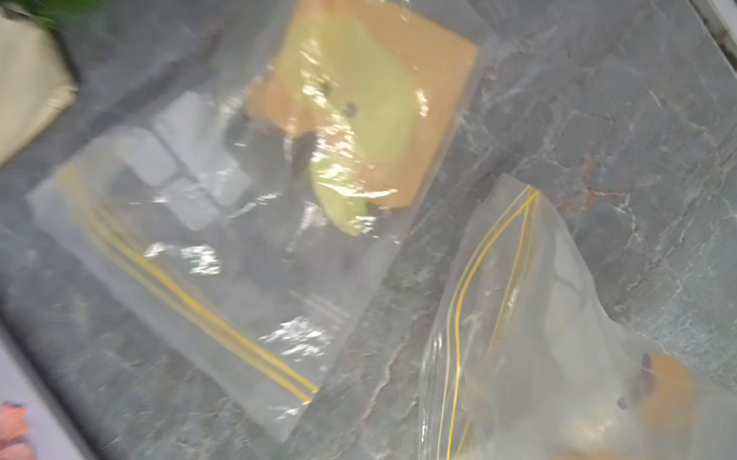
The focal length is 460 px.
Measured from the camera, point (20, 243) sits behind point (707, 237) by 3 in.
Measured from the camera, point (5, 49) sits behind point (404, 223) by 2 in.
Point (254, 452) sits 11 in from the camera.
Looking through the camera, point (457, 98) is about 11 in away.
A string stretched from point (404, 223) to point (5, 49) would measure 10 in.
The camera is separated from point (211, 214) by 12 in.
